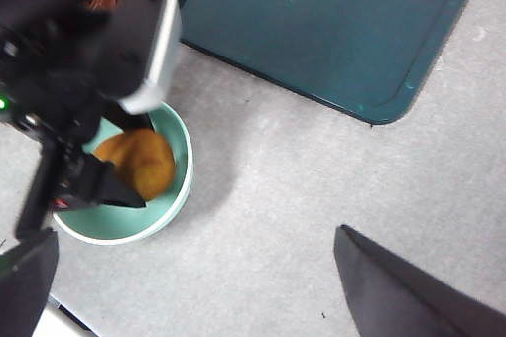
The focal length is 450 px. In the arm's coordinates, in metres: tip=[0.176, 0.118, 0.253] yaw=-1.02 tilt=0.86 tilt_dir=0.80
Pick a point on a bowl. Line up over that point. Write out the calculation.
Bowl: pixel (101, 224)
Spot straight below the gripper: (281, 310)
Error right in the picture ≈ -0.134 m
Error up in the picture ≈ 0.062 m
Picture right, in the arm's axes = (cos(yaw), sin(yaw)) = (cos(-1.02), sin(-1.02)) = (0.523, -0.852)
Picture up, in the arm's axes = (-sin(yaw), cos(yaw)) = (0.852, 0.523)
Move = error right · picture right + error up · picture up = -0.134 · (0.523, -0.852) + 0.062 · (0.852, 0.523) = (-0.017, 0.147) m
New position = tip + move = (0.176, 0.118) + (-0.017, 0.147) = (0.159, 0.265) m
Length of the move = √((-0.017)² + 0.147²) = 0.148 m
Lined up already (within 0.02 m)? 0.148 ≥ 0.02, so no
